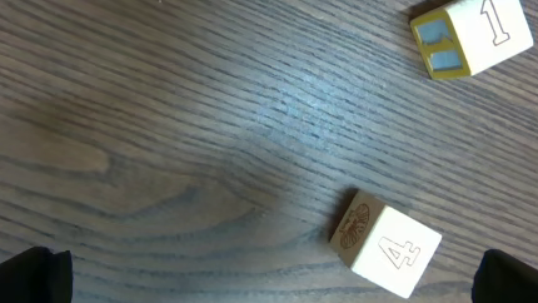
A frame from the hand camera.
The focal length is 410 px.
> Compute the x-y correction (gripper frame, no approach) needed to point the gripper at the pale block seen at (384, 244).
2.1 inches right, 1.6 inches down
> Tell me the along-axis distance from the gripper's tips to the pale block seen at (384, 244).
2.2 inches
